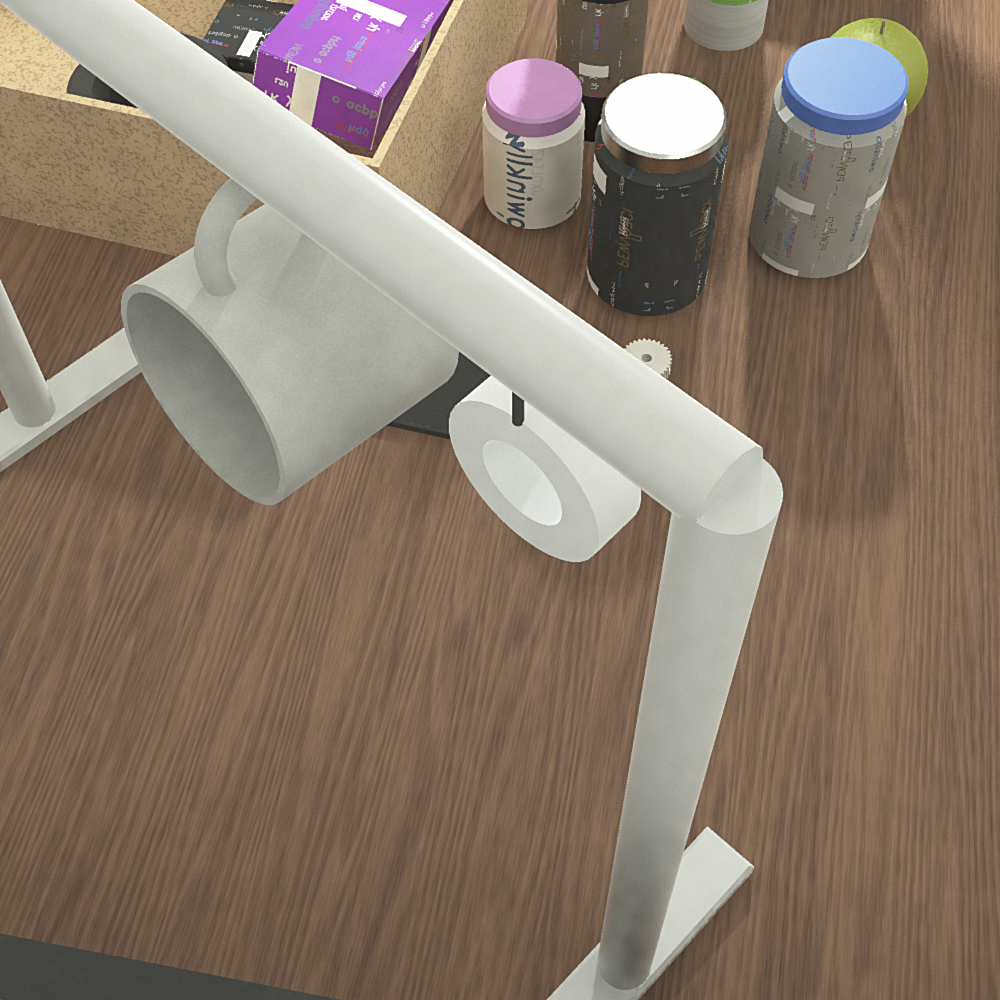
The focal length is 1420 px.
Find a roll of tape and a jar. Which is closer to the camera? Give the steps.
Roll of tape: pixel (525, 486), depth ≈ 44.0 cm
Jar: pixel (655, 193), depth ≈ 81.5 cm
Comparison: 44.0 < 81.5
Closer: roll of tape
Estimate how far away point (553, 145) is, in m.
0.889
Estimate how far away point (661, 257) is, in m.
0.859
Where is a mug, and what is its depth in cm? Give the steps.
Location: (279, 345)
Edge pixels: (173, 259), (365, 438)
Apparent size = √((365 - 173)² + (438 - 259)²) = 262 px
Real size ≈ 8.5 cm
Depth = focal length × real size / apparent size = 1420 × 8.5 / 262 = 46.1 cm
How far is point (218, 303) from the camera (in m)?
0.440
